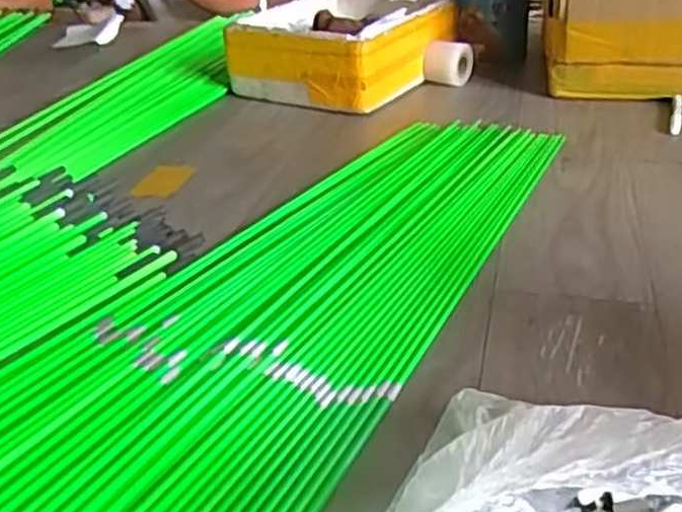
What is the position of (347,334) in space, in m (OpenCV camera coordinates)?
(0.004, 0.056, 0.568)

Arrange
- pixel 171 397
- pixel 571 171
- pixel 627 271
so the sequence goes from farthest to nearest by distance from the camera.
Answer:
pixel 571 171 → pixel 627 271 → pixel 171 397

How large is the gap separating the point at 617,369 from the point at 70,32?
4.200 ft

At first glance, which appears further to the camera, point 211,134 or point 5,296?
point 211,134

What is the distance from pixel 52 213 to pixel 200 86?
1.410 ft

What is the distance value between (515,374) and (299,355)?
0.148m

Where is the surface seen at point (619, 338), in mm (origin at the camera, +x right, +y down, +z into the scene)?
(199, 59, 562)

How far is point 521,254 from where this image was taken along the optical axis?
670 mm

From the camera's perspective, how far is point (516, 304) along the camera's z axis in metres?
0.604

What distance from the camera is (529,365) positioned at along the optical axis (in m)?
0.540

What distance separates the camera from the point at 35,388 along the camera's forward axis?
0.532 metres

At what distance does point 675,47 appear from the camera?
3.075ft

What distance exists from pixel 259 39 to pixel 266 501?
70.5 centimetres

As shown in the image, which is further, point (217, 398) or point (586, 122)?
point (586, 122)

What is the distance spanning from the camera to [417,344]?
1.841 ft

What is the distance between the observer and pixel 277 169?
0.871 m

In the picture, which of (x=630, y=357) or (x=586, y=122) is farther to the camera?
(x=586, y=122)

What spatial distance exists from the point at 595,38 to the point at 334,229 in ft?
1.572

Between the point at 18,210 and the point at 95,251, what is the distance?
0.107 meters

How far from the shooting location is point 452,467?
0.345 m

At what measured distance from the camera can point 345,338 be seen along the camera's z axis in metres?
0.564

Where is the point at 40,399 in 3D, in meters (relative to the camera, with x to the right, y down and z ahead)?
(-0.200, 0.096, 0.520)

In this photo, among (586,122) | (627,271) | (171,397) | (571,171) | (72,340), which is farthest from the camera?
(586,122)
